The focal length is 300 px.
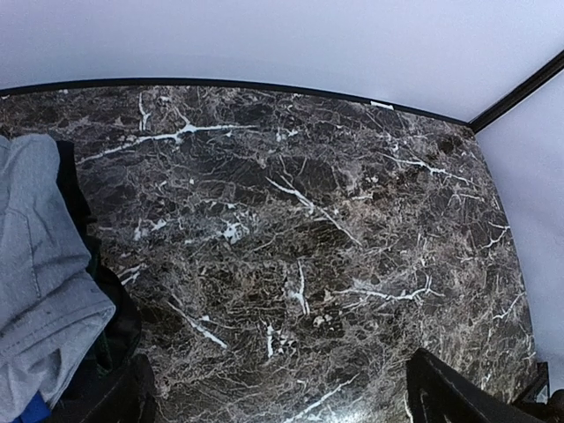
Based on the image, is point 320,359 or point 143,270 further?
point 320,359

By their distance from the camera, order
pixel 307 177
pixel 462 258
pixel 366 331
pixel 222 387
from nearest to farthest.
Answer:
pixel 222 387 < pixel 366 331 < pixel 307 177 < pixel 462 258

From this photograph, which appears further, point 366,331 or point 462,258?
point 462,258

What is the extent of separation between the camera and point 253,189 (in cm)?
40.9

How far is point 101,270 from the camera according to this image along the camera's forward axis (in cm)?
22.7

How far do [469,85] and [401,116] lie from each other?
0.727ft

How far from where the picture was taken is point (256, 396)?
0.31m

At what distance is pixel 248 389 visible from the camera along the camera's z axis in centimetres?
31.2

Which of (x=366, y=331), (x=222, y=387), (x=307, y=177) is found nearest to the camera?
(x=222, y=387)

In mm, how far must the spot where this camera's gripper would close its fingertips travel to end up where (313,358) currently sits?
294

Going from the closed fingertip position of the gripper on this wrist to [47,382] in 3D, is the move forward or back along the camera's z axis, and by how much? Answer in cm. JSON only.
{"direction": "forward", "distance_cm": 4.5}

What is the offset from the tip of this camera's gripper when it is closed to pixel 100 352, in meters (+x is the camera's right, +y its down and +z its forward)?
(-0.130, 0.049, 0.088)

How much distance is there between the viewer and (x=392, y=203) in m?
0.49

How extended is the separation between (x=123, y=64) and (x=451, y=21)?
0.56 metres

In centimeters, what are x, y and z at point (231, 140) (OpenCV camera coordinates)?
(-6.2, -10.4, 42.5)

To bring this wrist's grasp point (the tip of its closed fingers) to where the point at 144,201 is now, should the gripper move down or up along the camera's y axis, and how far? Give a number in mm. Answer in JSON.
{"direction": "up", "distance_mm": 68}

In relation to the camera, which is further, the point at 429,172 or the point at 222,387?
the point at 429,172

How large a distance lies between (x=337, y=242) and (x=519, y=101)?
705 millimetres

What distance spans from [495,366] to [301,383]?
0.45 meters

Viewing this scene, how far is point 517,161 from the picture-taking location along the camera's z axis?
639 millimetres

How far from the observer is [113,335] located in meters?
0.21

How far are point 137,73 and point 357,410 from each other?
1.975 ft

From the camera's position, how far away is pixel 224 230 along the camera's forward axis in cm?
37.5

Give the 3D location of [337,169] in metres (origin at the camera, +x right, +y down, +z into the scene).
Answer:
(0.101, -0.069, 0.473)

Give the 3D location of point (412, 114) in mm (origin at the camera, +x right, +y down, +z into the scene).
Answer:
(314, -223, 613)

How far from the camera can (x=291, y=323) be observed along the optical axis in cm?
35.9

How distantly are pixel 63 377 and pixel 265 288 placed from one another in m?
0.26
